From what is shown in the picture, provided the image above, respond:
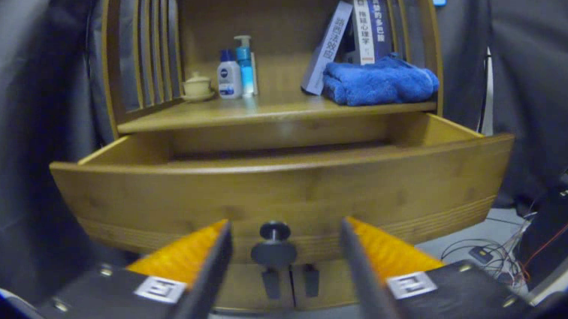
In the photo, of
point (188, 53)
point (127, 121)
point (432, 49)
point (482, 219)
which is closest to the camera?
point (482, 219)

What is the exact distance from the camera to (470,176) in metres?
0.201

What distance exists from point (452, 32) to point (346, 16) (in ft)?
1.868

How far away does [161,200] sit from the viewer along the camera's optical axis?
0.667ft

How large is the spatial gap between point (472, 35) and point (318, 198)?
1.059m

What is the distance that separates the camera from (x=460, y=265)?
7.0 cm

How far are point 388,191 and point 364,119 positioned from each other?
310mm

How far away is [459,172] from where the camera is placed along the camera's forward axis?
197 millimetres

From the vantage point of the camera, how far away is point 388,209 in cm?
21.0

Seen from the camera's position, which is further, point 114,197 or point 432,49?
point 432,49

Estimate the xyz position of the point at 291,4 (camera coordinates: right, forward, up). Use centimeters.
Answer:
(1.8, 56.4, 49.7)

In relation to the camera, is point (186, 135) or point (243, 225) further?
point (186, 135)

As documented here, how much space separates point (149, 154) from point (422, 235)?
436mm

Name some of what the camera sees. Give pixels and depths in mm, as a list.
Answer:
- small lidded cup (197, 87): 560 mm
- folded blue towel (379, 82): 322 mm
- countertop (266, 115): 344 mm

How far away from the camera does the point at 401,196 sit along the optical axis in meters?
0.204

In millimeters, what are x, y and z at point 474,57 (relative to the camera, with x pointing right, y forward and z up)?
(797, 705, 454)

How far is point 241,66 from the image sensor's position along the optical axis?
0.567 meters

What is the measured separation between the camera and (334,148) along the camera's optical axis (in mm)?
482
